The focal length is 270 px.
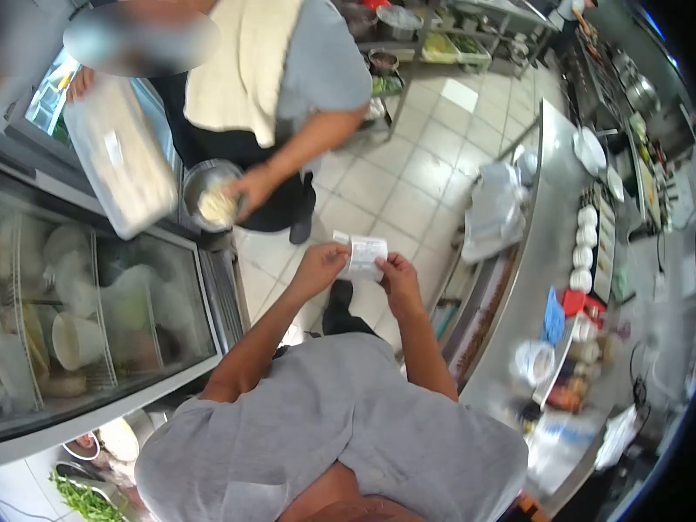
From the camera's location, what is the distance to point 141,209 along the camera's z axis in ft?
1.183

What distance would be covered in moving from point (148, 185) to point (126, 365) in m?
0.668

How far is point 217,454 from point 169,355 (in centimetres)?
89.2

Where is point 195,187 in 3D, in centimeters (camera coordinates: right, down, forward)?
(-31.6, -15.3, 47.8)

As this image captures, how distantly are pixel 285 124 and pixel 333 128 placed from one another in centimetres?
11.1

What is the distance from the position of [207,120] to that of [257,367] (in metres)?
0.453

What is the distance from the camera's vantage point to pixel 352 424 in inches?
8.92

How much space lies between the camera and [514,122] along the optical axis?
1735mm

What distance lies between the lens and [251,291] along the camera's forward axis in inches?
57.08

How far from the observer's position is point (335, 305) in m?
1.272

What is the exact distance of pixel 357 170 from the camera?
5.144ft

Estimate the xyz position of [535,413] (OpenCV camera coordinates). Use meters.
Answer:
(0.595, 0.466, 0.566)

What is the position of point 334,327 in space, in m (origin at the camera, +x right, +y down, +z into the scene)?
(-0.056, 0.294, 1.168)

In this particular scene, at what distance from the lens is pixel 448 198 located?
1594 millimetres

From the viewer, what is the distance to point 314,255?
463 millimetres

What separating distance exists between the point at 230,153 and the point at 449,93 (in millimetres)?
1926

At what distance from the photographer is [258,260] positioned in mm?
1455

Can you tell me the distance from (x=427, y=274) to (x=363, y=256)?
1.124 metres
